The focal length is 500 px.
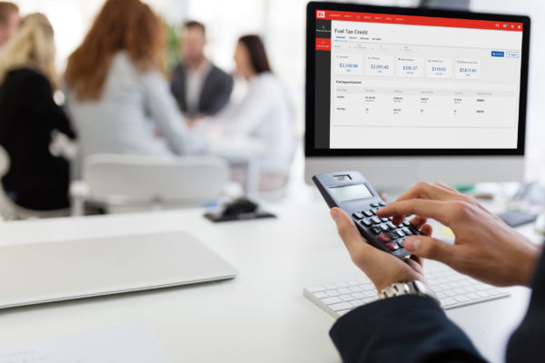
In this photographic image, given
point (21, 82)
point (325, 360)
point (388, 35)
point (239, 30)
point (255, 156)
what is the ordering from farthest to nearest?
point (239, 30)
point (255, 156)
point (21, 82)
point (388, 35)
point (325, 360)

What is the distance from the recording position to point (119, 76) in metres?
2.03

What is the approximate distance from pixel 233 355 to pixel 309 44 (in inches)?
21.2

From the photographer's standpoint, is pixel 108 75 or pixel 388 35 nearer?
pixel 388 35

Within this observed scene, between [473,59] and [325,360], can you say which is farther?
[473,59]

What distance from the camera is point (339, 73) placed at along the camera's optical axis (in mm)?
865

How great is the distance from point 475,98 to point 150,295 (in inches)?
27.2

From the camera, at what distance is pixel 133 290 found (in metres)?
0.69

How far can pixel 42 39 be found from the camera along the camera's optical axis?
2098mm

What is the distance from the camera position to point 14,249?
814 millimetres

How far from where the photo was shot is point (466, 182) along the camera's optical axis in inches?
40.2

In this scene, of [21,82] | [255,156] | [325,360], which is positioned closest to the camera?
[325,360]

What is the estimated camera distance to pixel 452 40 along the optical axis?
0.93 m

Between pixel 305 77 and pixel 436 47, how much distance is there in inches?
10.4

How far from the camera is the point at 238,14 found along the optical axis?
563 centimetres

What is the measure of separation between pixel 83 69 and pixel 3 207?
626 millimetres

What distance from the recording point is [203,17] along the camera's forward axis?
5.64 m

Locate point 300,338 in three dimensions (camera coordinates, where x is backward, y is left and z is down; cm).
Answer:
(-58, -3, 18)

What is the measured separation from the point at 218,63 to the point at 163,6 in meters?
0.86

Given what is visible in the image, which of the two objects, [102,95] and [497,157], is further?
[102,95]

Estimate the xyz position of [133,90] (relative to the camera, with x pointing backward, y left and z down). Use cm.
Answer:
(-208, 58, -38)

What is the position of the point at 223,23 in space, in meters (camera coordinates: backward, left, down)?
(-5.61, 0.55, -1.79)

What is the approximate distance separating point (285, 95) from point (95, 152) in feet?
4.38
